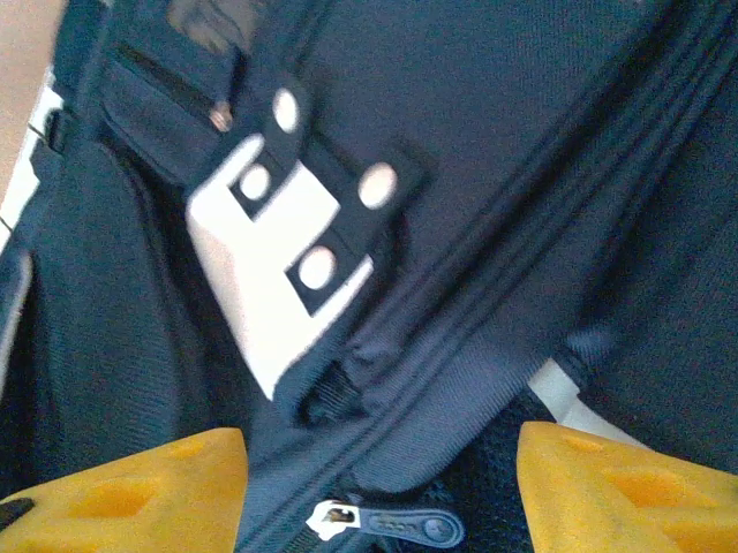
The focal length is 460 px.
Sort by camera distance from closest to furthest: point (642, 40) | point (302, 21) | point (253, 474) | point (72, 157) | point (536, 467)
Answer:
point (536, 467) → point (642, 40) → point (253, 474) → point (302, 21) → point (72, 157)

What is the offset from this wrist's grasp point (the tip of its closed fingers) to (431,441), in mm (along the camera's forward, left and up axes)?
(34, -16, -10)

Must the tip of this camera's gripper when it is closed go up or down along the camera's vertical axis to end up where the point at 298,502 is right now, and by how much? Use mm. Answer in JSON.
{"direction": "down", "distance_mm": 35}

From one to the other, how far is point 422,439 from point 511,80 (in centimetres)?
10.2

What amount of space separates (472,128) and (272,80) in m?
0.09

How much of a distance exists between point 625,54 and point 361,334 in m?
0.10

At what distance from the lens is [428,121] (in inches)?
5.33

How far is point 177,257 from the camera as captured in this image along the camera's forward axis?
0.19m

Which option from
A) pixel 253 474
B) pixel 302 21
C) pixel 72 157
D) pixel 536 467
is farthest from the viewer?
pixel 72 157

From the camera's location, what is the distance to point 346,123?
154 mm

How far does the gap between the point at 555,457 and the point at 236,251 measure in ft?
0.44

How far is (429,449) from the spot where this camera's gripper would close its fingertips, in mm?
39

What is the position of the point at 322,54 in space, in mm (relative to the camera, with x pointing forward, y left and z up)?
(165, 17, 83)

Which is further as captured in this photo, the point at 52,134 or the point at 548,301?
the point at 52,134

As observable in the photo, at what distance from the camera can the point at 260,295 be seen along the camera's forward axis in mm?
161

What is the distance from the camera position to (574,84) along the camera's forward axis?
113 mm

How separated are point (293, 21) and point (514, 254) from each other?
13.0 centimetres

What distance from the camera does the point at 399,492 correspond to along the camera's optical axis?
132 mm

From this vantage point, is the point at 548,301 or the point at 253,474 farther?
the point at 253,474

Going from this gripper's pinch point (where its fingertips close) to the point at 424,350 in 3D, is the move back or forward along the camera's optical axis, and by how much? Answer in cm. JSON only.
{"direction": "forward", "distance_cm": 2.9}

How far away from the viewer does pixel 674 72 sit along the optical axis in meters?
0.11

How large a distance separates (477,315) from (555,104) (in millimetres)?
57

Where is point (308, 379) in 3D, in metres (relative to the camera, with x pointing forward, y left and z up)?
(0.135, 0.018, -0.029)

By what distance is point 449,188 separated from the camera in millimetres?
126

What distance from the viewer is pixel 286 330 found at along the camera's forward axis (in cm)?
14.9

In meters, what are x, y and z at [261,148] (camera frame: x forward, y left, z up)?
(0.177, 0.042, 0.052)

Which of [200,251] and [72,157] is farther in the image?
[72,157]
